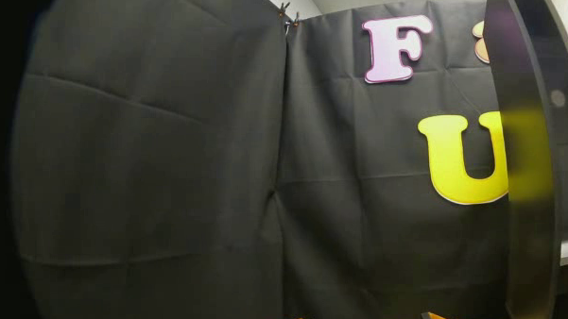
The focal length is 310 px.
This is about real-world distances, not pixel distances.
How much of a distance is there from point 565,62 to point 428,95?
18.55 inches

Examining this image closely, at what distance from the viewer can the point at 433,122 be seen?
2.797 feet

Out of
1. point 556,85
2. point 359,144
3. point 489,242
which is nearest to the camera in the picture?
point 556,85

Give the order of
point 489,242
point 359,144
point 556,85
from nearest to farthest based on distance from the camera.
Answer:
point 556,85 < point 489,242 < point 359,144

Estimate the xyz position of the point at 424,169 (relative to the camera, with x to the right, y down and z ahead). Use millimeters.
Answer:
(425, 32, 843)

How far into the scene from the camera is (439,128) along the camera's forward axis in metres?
0.84

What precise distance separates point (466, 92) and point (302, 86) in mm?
598

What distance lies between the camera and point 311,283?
0.96 meters

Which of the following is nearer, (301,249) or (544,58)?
(544,58)

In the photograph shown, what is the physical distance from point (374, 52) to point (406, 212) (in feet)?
2.22

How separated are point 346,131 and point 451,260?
0.59 metres

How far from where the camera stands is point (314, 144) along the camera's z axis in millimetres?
1059

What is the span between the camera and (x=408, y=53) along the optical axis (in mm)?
961

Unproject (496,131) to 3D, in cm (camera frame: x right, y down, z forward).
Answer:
(63.6, -10.9, 74.7)

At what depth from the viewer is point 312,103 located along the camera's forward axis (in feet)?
3.58

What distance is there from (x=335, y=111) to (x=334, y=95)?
0.07 metres

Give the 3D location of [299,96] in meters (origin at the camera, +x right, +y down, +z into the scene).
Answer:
(0.050, -0.272, 1.131)

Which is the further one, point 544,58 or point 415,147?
point 415,147

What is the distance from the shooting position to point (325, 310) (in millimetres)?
923

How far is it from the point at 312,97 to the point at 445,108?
481 mm

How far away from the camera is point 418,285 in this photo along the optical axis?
0.78m

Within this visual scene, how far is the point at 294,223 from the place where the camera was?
103.6cm
